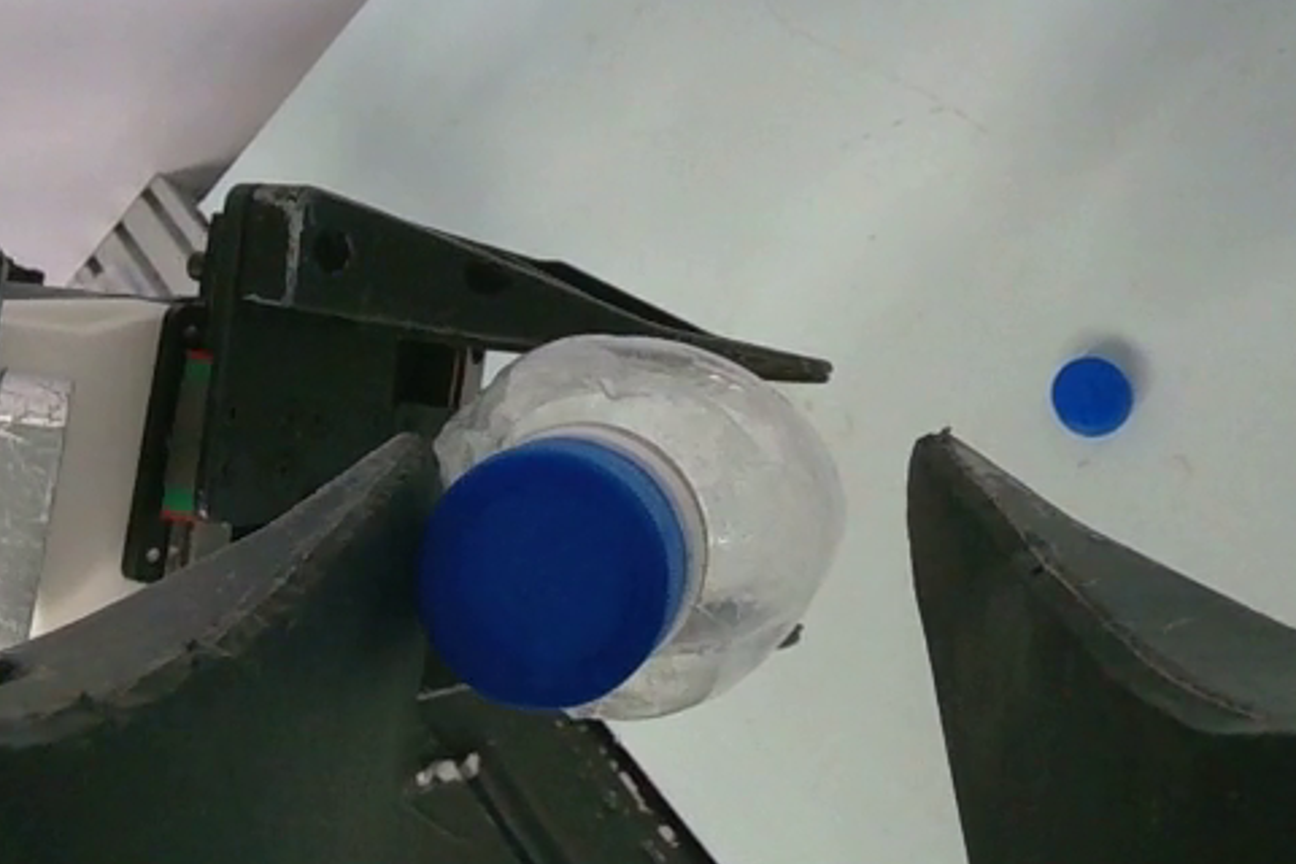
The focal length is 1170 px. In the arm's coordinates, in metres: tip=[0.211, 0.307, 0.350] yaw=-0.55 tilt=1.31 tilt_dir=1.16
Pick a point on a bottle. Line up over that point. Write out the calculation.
Bottle: pixel (630, 538)
Spot straight below the gripper: (671, 462)
Gap right in the picture ≈ 0.003 m
Gap up in the picture ≈ -0.013 m
Picture right, in the arm's axes = (cos(yaw), sin(yaw)) = (cos(-0.55), sin(-0.55)) = (0.853, -0.523)
Picture up, in the arm's axes = (-sin(yaw), cos(yaw)) = (0.523, 0.853)
Move = gap right * picture right + gap up * picture up = 0.003 * (0.853, -0.523) + (-0.013) * (0.523, 0.853) = (-0.004, -0.013) m
New position = tip + move = (0.211, 0.307) + (-0.004, -0.013) = (0.207, 0.294) m
Distance to move = sqrt((-0.004)^2 + (-0.013)^2) = 0.014 m
Lined up to begin with (within 0.02 m)? 0.014 < 0.02, so yes
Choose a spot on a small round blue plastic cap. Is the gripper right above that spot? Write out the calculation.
Small round blue plastic cap: pixel (1092, 395)
Spot straight below the gripper: (671, 462)
Gap right in the picture ≈ 0.017 m
Gap up in the picture ≈ 0.106 m
Picture right, in the arm's axes = (cos(yaw), sin(yaw)) = (cos(-0.55), sin(-0.55)) = (0.853, -0.523)
Picture up, in the arm's axes = (-sin(yaw), cos(yaw)) = (0.523, 0.853)
Move = gap right * picture right + gap up * picture up = 0.017 * (0.853, -0.523) + 0.106 * (0.523, 0.853) = (0.070, 0.082) m
New position = tip + move = (0.211, 0.307) + (0.070, 0.082) = (0.281, 0.389) m
Distance to move = sqrt(0.070^2 + 0.082^2) = 0.108 m
Lined up (within 0.02 m)? 0.108 >= 0.02, so no
